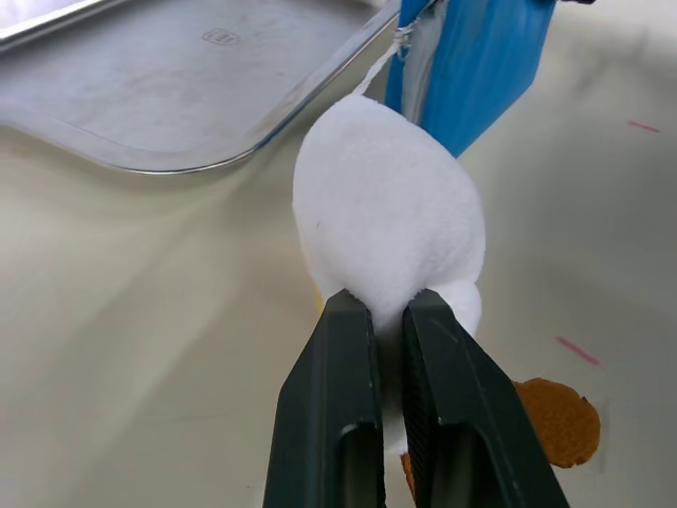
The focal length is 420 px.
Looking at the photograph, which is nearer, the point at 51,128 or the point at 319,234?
the point at 319,234

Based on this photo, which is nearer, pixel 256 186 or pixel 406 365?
pixel 406 365

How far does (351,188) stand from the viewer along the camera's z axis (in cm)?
8.2

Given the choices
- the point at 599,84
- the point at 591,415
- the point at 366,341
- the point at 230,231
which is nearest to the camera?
the point at 366,341

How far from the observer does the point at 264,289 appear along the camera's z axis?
0.479ft

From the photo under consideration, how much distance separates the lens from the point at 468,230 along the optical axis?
0.088 metres

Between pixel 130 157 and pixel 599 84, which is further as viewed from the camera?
pixel 599 84

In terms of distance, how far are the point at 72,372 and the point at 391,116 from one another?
0.116 metres

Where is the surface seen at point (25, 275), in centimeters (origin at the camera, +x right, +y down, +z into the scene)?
(-10.7, 0.7, 14.0)

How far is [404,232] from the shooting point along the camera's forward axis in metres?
0.080

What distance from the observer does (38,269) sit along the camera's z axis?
0.466 ft

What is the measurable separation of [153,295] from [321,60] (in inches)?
7.03

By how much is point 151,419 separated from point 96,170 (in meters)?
0.103

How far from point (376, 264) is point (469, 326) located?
2.9 cm

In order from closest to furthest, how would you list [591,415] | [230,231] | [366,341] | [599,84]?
[366,341] → [591,415] → [230,231] → [599,84]

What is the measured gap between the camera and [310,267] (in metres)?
0.090

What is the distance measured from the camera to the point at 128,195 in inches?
6.23

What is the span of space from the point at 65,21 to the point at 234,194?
187 millimetres

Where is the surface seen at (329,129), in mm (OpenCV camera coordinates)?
(-2, -26, 89)

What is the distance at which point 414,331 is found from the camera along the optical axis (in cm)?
7.0

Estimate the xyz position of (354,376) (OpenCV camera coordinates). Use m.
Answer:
(0.002, 0.019, 0.063)

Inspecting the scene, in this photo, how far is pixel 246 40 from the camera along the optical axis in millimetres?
263

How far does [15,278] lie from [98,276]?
27 millimetres
